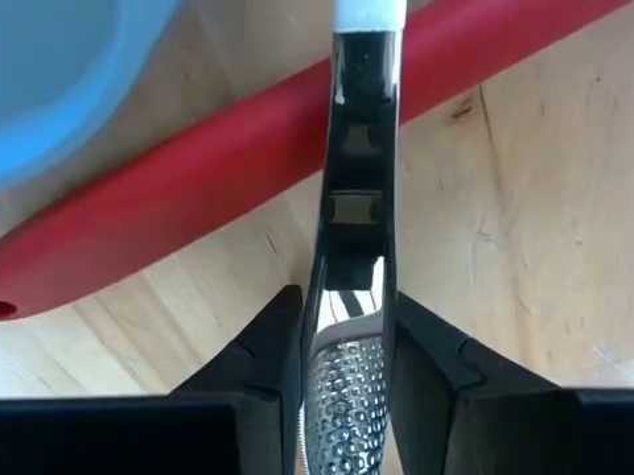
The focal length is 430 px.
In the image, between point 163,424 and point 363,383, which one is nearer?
point 163,424

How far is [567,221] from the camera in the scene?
89mm

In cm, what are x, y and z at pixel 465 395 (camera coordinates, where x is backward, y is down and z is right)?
(-6.2, 2.3, 2.1)

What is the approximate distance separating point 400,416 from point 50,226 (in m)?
0.08

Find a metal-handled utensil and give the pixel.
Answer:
[358, 158]

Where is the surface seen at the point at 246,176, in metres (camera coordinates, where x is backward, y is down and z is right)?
(-0.071, -0.010, -0.012)

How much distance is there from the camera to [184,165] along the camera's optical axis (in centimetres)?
7.0

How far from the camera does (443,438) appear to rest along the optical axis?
69 millimetres

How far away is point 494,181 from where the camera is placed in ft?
0.28

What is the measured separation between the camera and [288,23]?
0.227 ft

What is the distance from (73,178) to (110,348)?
0.05 metres

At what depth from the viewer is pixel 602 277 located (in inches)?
3.77

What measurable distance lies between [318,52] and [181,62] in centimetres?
2.4

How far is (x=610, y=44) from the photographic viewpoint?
0.233 ft

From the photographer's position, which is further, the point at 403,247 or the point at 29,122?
the point at 403,247

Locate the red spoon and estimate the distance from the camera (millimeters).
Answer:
[242,158], 69 millimeters

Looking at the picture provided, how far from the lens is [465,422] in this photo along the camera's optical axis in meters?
0.06
